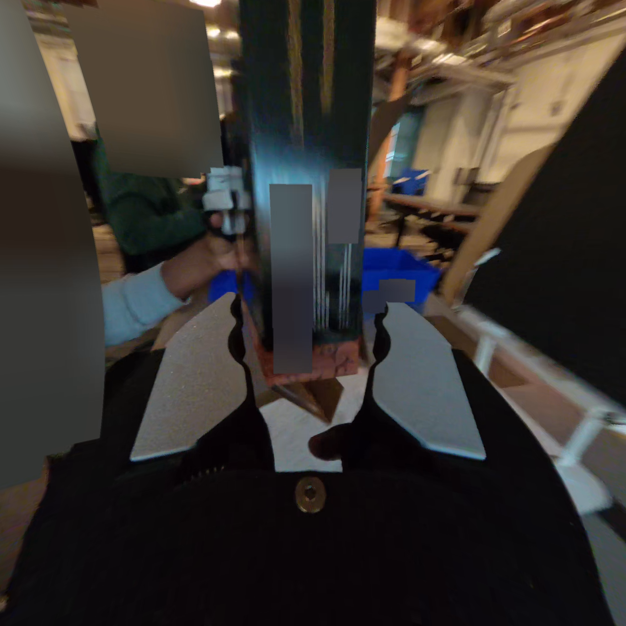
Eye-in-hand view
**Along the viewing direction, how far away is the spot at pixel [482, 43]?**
roughly 377.6 centimetres

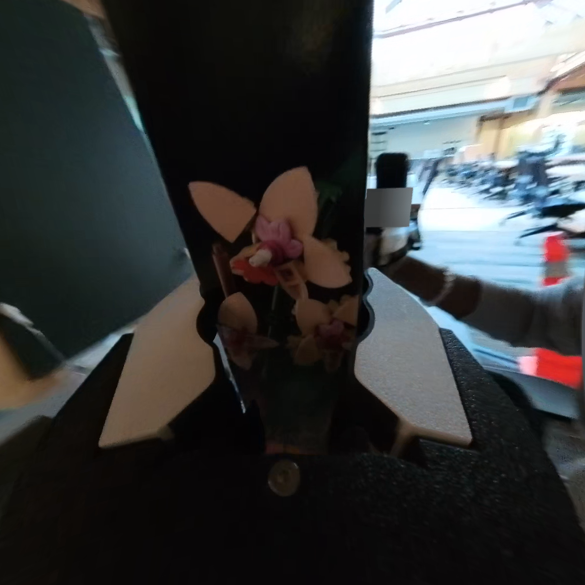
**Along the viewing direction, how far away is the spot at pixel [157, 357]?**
roughly 7.9 centimetres

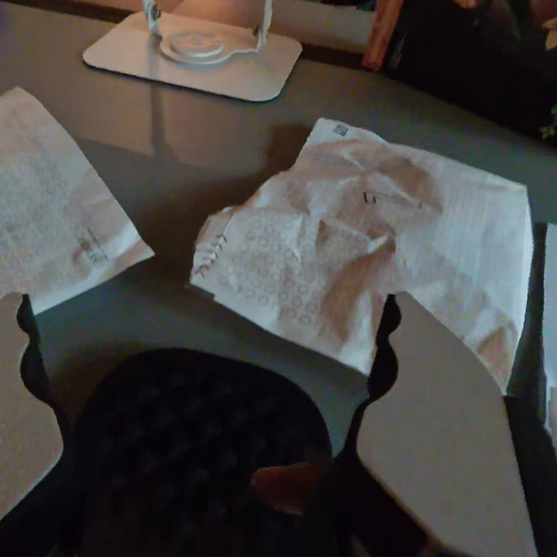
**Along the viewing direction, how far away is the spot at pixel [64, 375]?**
roughly 20.8 centimetres

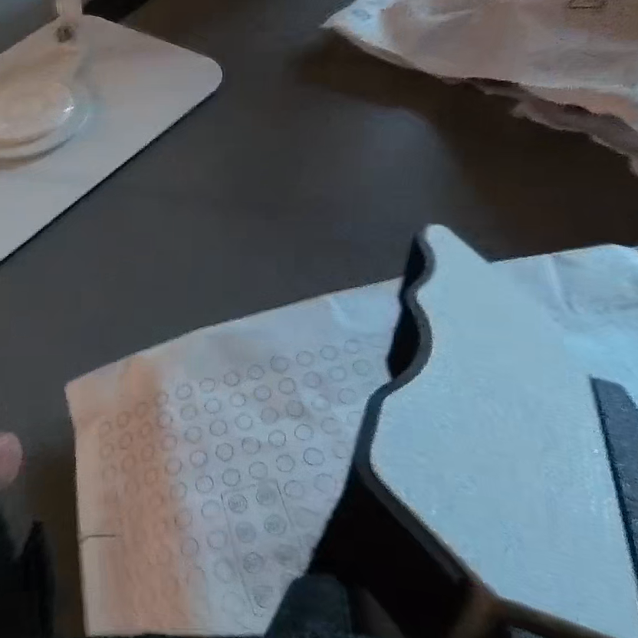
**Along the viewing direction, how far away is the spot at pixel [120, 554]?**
roughly 20.1 centimetres

